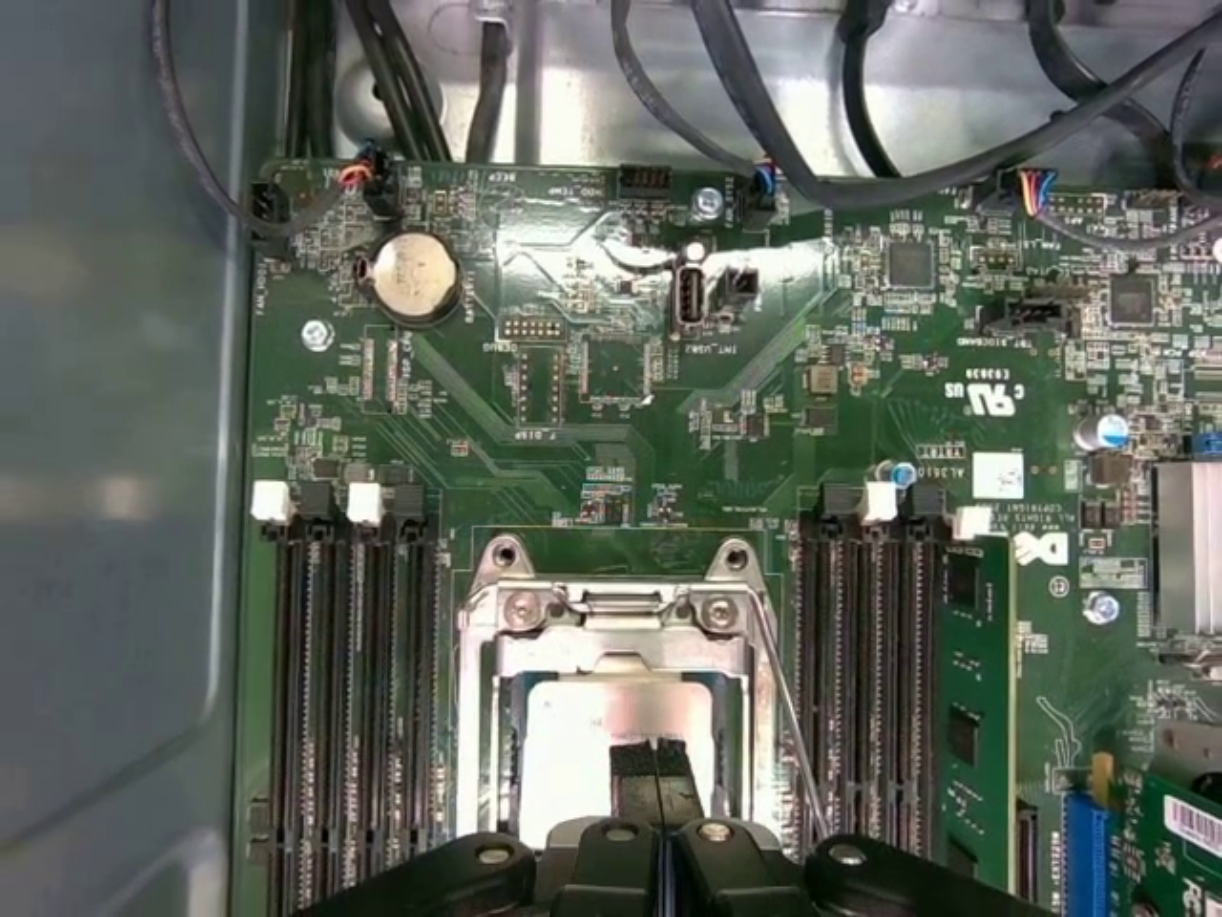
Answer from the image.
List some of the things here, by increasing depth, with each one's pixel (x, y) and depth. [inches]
- silver screw: [848, 854], 4.0 in
- black cable: [734, 62], 5.4 in
- black cable: [642, 86], 5.5 in
- black cable: [172, 106], 5.7 in
- black usb port: [688, 281], 6.9 in
- silver screw: [524, 612], 6.9 in
- blue connector slot: [1087, 828], 7.0 in
- silver screw: [720, 614], 7.0 in
- black cable: [1060, 65], 7.1 in
- silver screw: [316, 335], 7.1 in
- green expansion card: [541, 463], 7.2 in
- silver screw: [1100, 608], 7.3 in
- silver screw: [709, 203], 7.4 in
- black cable: [871, 140], 7.6 in
- black cable: [405, 65], 7.7 in
- black cable: [388, 88], 7.7 in
- black cable: [495, 39], 7.9 in

